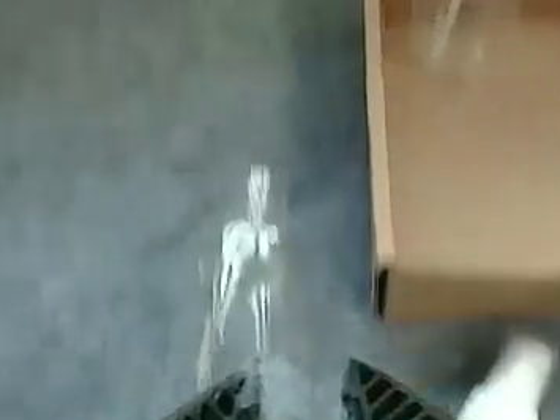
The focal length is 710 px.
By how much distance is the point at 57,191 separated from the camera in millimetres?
283

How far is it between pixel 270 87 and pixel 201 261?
8.5 cm

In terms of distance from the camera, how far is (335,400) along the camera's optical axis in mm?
229

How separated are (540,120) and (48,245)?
19.5cm

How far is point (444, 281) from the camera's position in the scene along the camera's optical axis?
0.214 m

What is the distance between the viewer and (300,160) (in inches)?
11.12

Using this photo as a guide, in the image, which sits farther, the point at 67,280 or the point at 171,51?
the point at 171,51

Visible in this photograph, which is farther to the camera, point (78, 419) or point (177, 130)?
point (177, 130)

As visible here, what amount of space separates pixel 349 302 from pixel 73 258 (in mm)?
104

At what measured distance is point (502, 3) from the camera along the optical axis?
28.1 cm

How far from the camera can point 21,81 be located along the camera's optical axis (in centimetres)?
31.7

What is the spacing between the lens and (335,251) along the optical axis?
259 millimetres

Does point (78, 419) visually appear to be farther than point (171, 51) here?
No

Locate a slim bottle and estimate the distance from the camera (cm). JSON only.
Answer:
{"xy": [242, 255], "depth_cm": 26.1}

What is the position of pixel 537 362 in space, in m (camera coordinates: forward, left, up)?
(0.219, -0.081, -0.048)

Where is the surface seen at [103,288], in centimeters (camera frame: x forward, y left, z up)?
(25.9, 6.4, -2.8)

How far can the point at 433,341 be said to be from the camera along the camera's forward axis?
23.7 cm

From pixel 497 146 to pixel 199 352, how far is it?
13.8 centimetres
